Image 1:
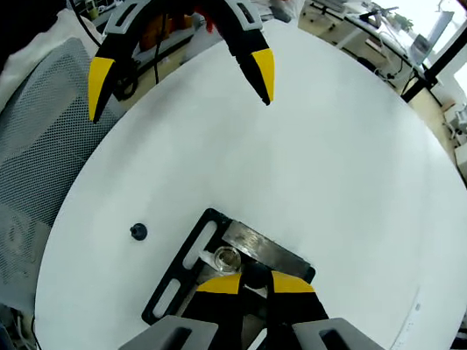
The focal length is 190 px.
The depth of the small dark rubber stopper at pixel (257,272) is 11.2 cm.
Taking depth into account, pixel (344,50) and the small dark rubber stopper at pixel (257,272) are 260.8 cm apart.
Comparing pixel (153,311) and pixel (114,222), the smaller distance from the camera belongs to pixel (153,311).
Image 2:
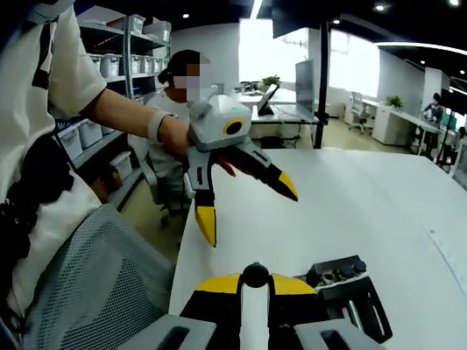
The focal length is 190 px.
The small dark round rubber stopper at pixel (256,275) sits 11.1 cm from the camera.
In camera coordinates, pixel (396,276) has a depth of 19.7 cm.
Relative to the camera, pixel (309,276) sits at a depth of 22.1 cm.
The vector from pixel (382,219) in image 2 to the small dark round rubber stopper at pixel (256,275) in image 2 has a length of 39.8 cm.
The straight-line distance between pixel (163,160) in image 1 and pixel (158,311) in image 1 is 17.3 cm.
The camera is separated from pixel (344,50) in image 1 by 162.1 cm.
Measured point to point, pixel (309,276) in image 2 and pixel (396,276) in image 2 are 18.6 cm apart.
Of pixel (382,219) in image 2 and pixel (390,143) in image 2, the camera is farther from pixel (390,143) in image 2.
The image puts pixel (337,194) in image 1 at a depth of 20.8 cm.
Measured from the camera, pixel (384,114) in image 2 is 273.6 cm away.
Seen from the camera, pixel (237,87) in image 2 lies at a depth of 369.2 cm.
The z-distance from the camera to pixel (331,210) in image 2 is 37.5 cm.
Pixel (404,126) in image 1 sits 27.9 cm from the camera.
